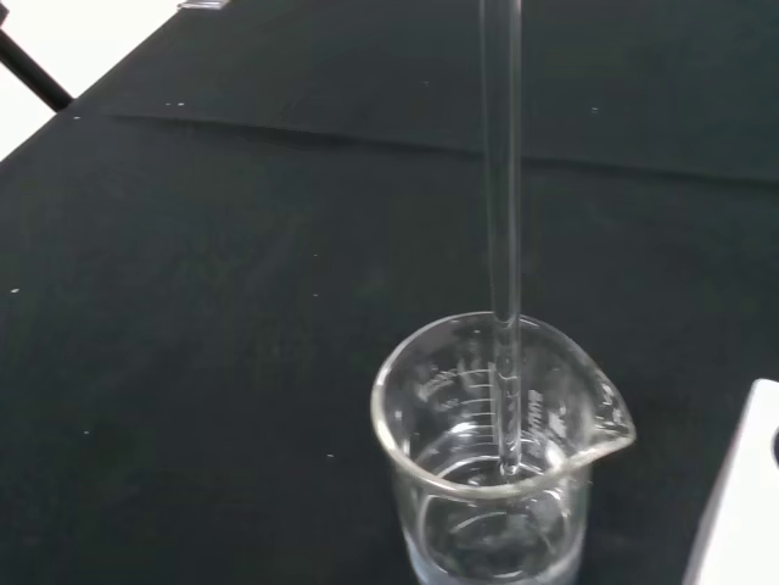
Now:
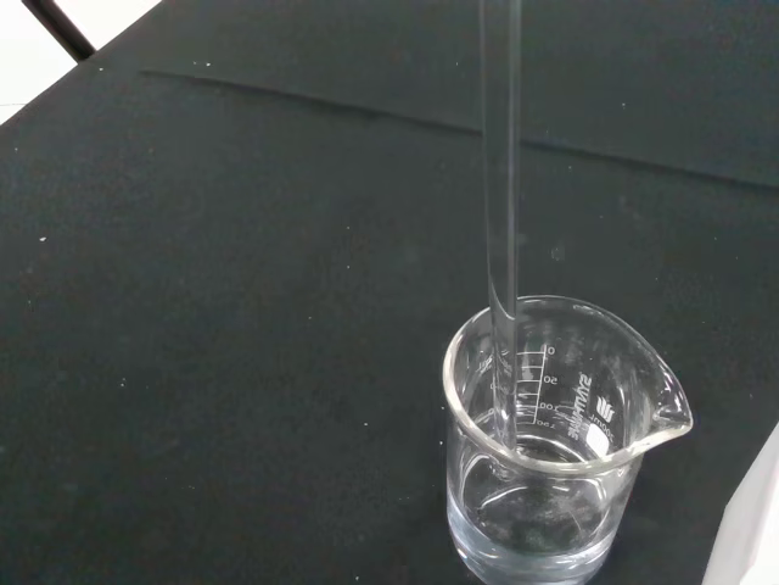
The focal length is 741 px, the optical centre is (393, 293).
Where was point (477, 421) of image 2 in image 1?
[431, 446]
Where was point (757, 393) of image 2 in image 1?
[735, 397]
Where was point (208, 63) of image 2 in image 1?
[182, 103]
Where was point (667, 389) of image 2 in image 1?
[606, 402]
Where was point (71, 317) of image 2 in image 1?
[36, 367]
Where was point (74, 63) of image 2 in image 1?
[52, 114]
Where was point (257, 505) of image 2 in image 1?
[216, 549]
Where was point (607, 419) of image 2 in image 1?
[561, 435]
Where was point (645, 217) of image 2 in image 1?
[615, 223]
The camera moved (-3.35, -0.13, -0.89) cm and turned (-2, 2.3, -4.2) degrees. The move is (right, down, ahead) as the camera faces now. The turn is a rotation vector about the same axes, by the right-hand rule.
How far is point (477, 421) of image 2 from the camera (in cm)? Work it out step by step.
Same point in image 1: (431, 446)
Lens distortion: small
Corrected for the turn = (431, 446) rotated by (2, -2.3, 4.2) degrees = (391, 420)
Parallax in x = 391 − 477 = -86 px
Pixels from centre = 391 − 393 = -2 px
Depth = (focal length × move right − pixels from centre × move ahead) ÷ parallax = (741 × (-3.35) − (-2) × (-0.89)) ÷ (-86) = (-2482.35 − 1.78) ÷ (-86) = -2484.13 ÷ (-86) = 28.9 cm
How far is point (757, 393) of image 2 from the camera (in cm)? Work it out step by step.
Same point in image 1: (735, 397)
Lens distortion: small
Corrected for the turn = (735, 397) rotated by (2, -2.3, 4.2) degrees = (691, 392)
Parallax in x = 691 − 757 = -66 px
Pixels from centre = 691 − 393 = 298 px
Depth = (focal length × move right − pixels from centre × move ahead) ÷ parallax = (741 × (-3.35) − 298 × (-0.89)) ÷ (-66) = (-2482.35 − (-265.22)) ÷ (-66) = -2217.13 ÷ (-66) = 33.6 cm
